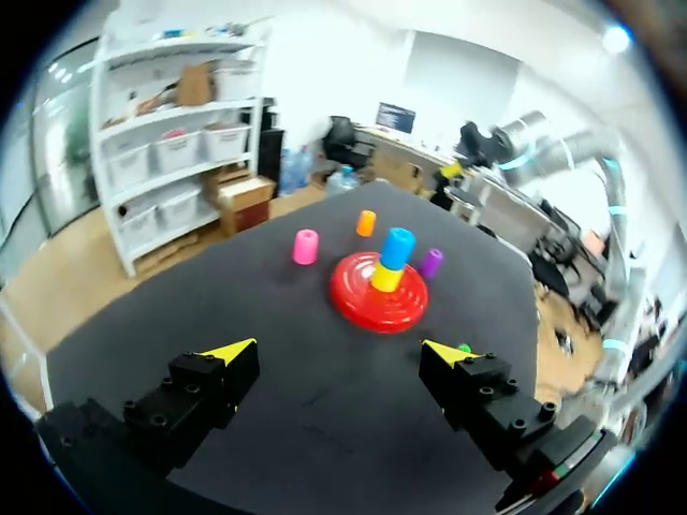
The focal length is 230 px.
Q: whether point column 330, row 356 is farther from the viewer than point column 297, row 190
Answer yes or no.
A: No
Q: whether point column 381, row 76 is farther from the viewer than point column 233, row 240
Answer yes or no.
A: Yes
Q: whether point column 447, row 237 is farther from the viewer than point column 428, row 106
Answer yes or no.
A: No
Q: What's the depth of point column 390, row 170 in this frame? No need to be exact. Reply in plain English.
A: Relative to the camera, point column 390, row 170 sits at a depth of 2.3 meters.
